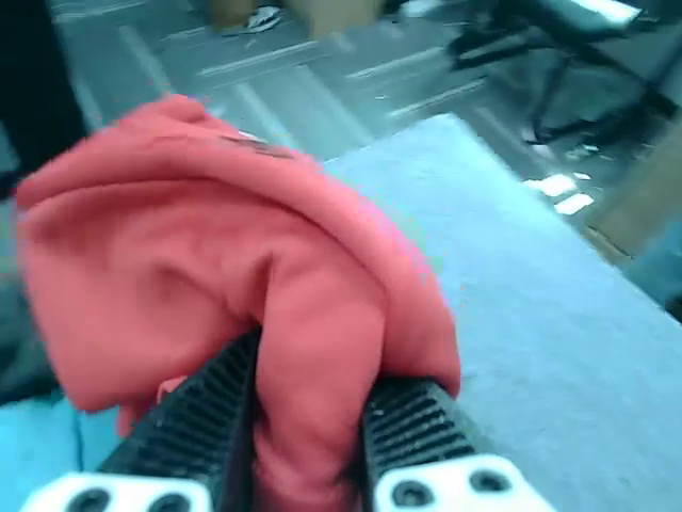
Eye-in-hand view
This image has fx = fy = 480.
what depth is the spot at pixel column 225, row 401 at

The range from the camera to the spot at pixel column 225, row 401 is 10.1 cm.

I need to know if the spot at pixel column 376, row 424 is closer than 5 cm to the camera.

No.

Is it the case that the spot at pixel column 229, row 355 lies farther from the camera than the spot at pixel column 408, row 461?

Yes.

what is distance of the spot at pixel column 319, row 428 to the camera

The spot at pixel column 319, row 428 has a depth from the camera of 10.0 cm.

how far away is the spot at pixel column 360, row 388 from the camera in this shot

The picture puts the spot at pixel column 360, row 388 at a depth of 10.1 cm.

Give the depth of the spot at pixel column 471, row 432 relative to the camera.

Seen from the camera, the spot at pixel column 471, row 432 lies at a depth of 9.1 cm.

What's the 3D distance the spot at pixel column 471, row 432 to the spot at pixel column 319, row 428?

Measured in 3D, the distance from the spot at pixel column 471, row 432 to the spot at pixel column 319, row 428 is 3.0 cm.

